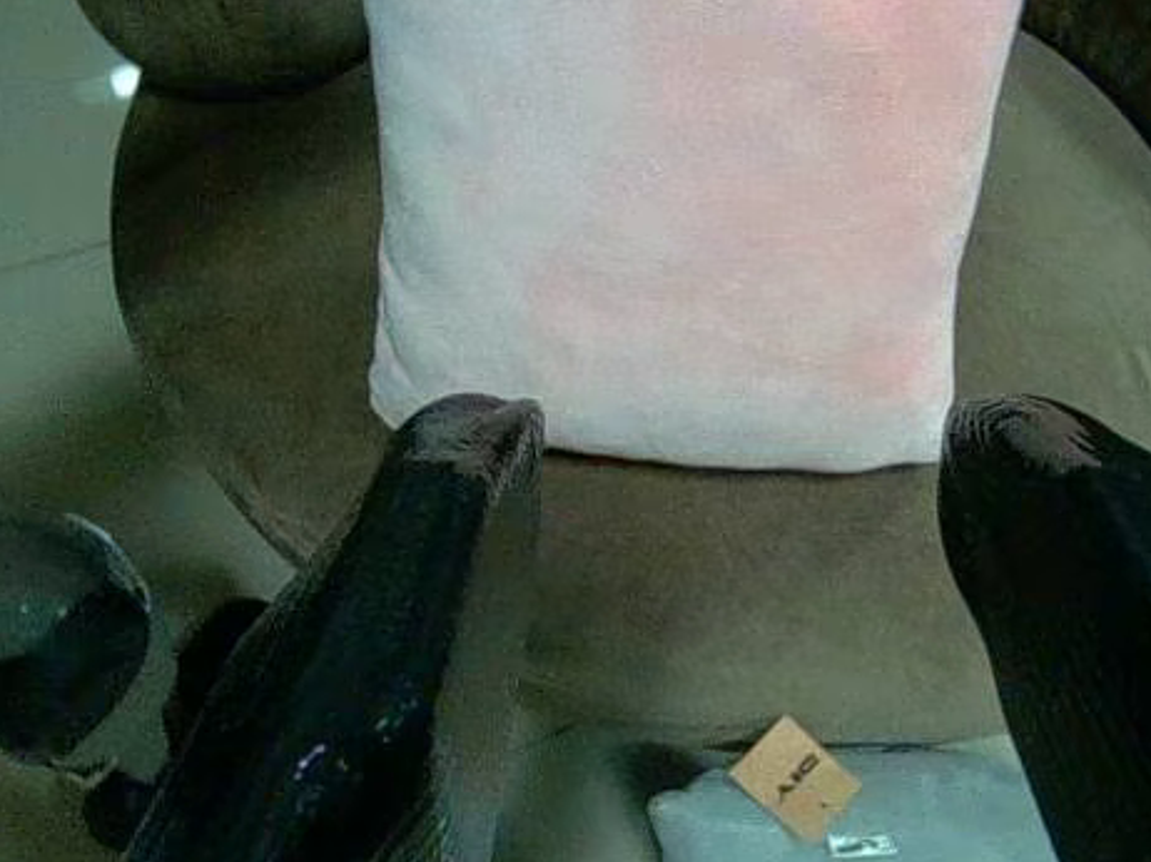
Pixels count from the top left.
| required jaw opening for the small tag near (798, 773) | 4.4 cm |
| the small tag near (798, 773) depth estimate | 44.6 cm |
